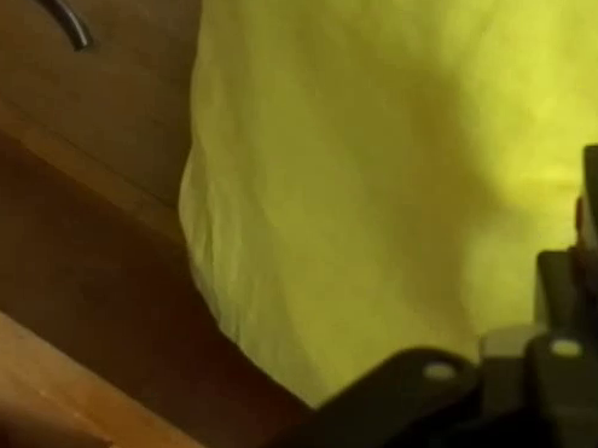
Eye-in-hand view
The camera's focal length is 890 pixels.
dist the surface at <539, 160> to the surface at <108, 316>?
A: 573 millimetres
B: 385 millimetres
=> B
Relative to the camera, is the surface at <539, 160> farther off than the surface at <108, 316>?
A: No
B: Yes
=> A
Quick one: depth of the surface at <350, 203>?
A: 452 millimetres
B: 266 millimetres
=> B
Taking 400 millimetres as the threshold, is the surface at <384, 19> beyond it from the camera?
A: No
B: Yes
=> A
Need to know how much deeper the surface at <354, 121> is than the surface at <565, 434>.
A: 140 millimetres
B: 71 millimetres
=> A
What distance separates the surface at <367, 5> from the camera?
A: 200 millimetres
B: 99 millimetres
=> A
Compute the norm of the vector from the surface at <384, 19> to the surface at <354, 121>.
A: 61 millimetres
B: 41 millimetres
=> B
